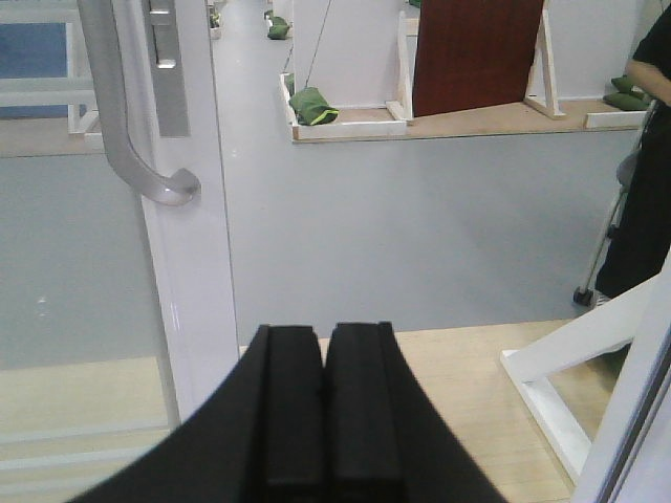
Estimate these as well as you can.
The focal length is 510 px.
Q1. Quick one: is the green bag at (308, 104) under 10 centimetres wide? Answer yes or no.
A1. no

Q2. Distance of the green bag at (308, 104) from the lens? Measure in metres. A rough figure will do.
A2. 2.72 metres

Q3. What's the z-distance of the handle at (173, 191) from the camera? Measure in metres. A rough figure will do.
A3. 0.46 metres

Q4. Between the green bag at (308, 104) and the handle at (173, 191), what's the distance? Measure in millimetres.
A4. 2348 millimetres

